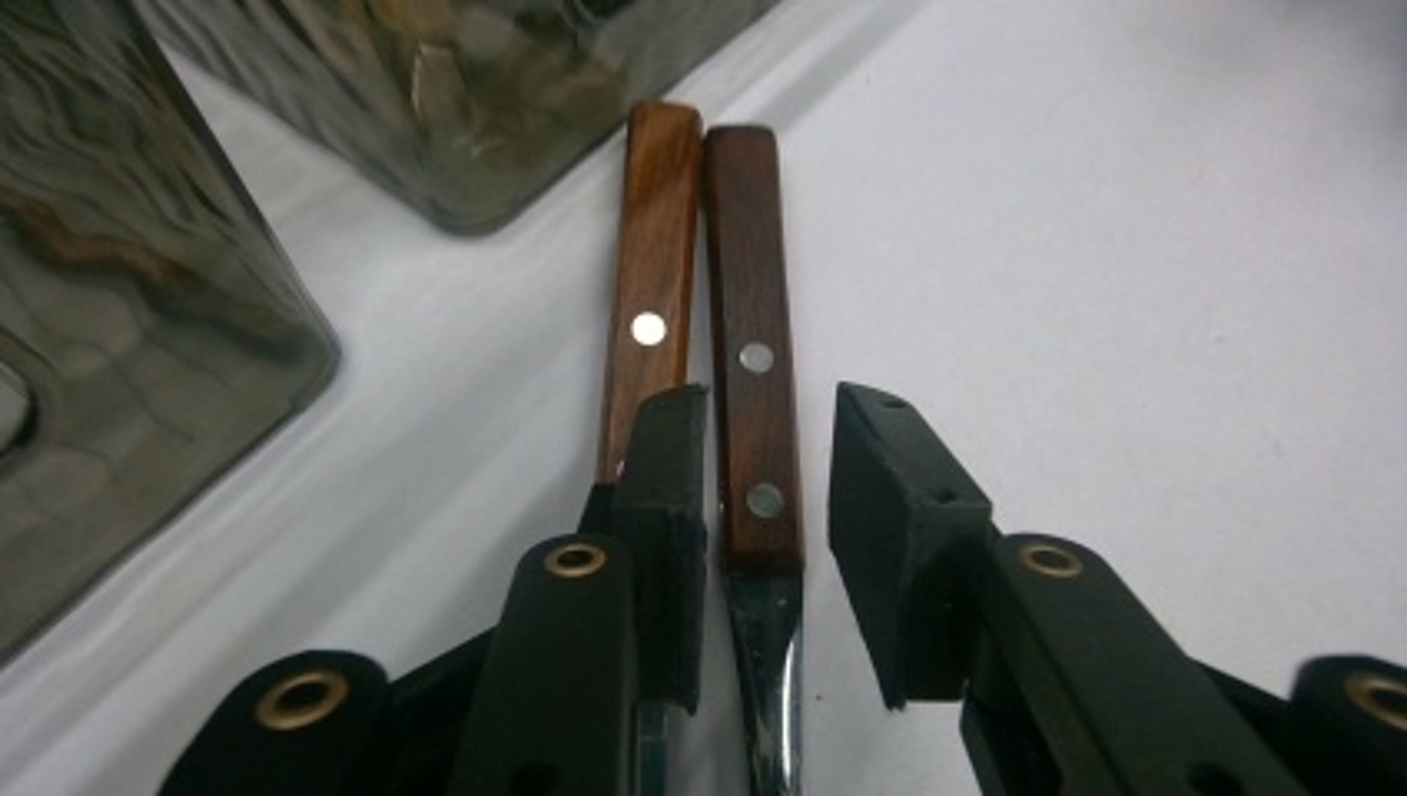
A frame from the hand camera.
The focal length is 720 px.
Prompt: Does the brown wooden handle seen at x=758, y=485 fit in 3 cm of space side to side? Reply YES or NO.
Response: YES.

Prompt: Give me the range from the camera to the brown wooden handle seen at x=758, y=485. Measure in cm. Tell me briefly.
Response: About 11.8 cm.

